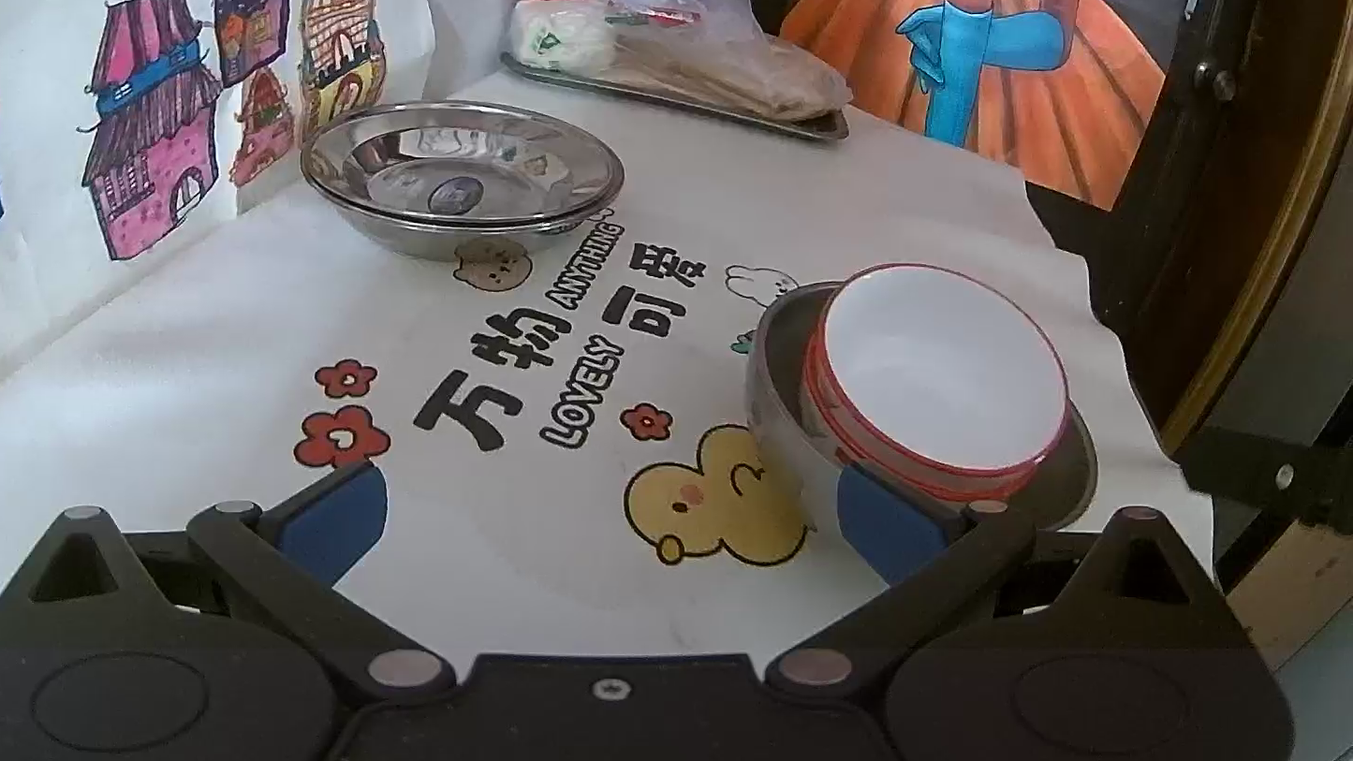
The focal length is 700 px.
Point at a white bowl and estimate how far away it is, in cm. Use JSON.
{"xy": [923, 364], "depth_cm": 21.3}
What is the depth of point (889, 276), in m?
0.232
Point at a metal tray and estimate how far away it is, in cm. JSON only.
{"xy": [825, 127], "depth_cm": 57.6}
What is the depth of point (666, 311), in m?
0.315
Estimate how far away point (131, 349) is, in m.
0.223
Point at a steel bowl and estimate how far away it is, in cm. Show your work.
Pixel: (445, 161)
Endpoints: (303, 154), (623, 174)
Apparent span = sqrt((623 - 303)**2 + (174 - 154)**2) = 321 px
True span ~ 16.3 cm
Distance = focal length * true span / apparent span = 700 * 16.3 / 321 = 35.5 cm
